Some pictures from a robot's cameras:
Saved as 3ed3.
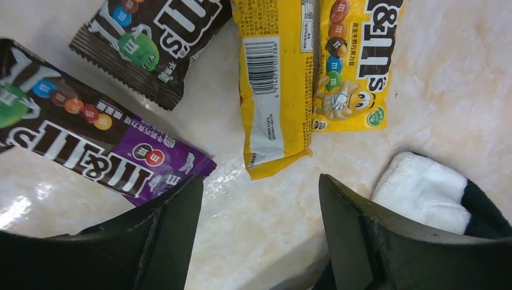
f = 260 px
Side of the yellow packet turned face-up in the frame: right.
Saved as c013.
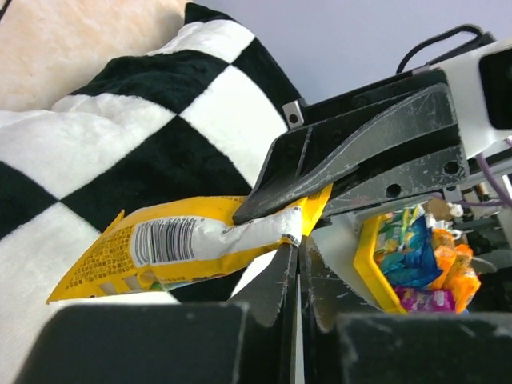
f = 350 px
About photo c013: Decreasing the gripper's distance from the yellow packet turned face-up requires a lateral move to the left.
